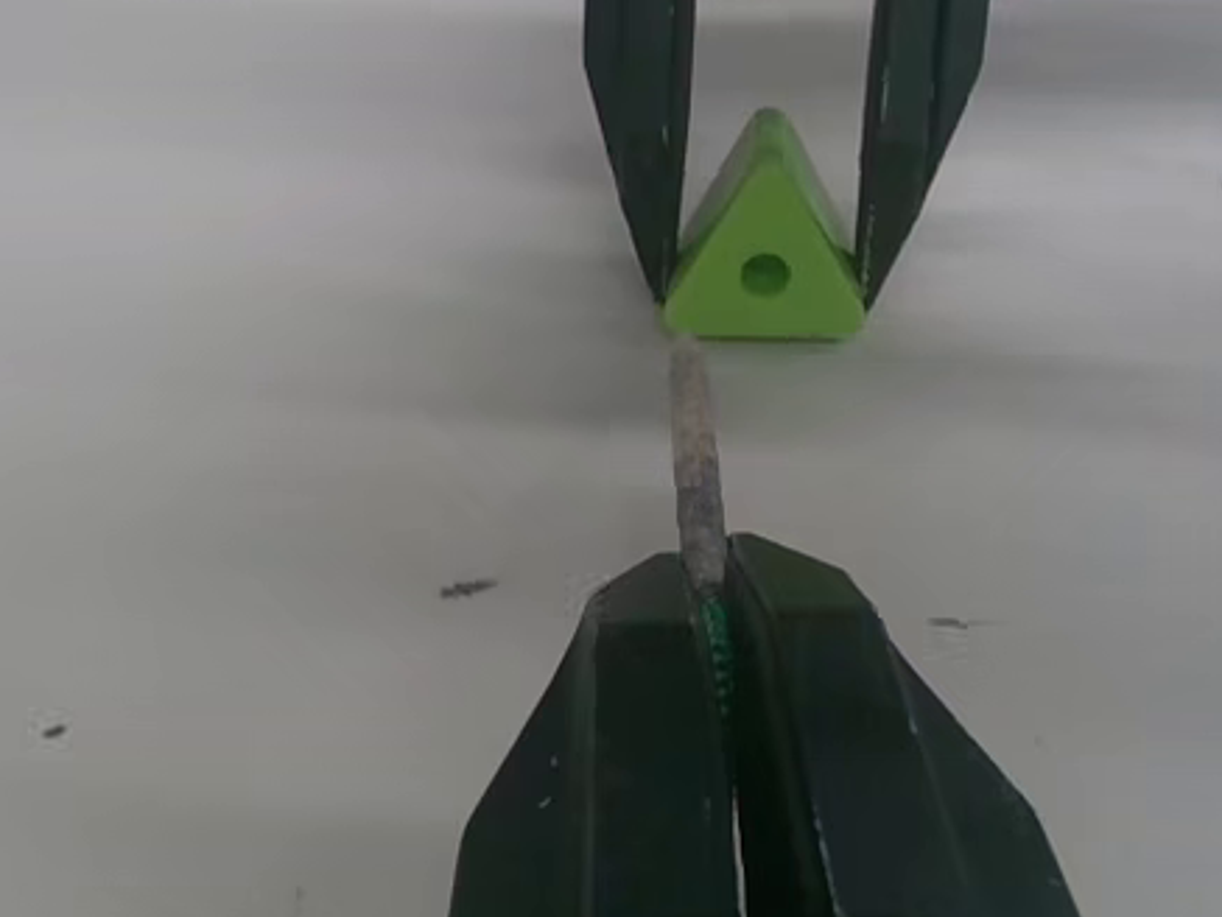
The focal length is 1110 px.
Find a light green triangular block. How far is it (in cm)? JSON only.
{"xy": [762, 272], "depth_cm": 17.6}
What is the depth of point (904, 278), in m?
0.19
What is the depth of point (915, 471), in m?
0.15
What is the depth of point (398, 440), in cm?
16.3
